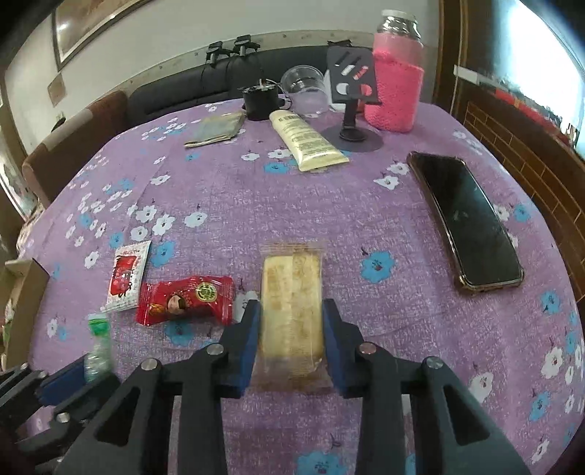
Q1. Say the depth of the point at x=386, y=179. In cm, please.
A1. 19.3 cm

Q2. Identify whichever of the point at x=334, y=291 and the point at x=214, y=363 lies farther from the camera.
A2. The point at x=334, y=291

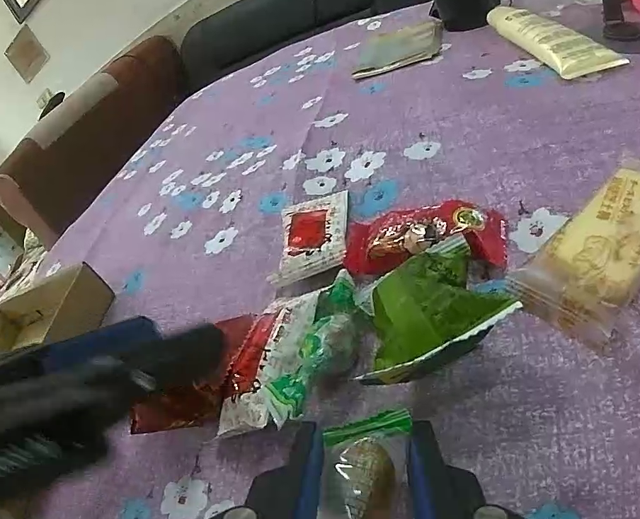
Q3. Say the depth of the point at x=350, y=100. In cm, please.
A3. 34.4 cm

Q4. Identify whichever of the point at x=398, y=462 and the point at x=560, y=170 lies farther from the camera.
A4. The point at x=560, y=170

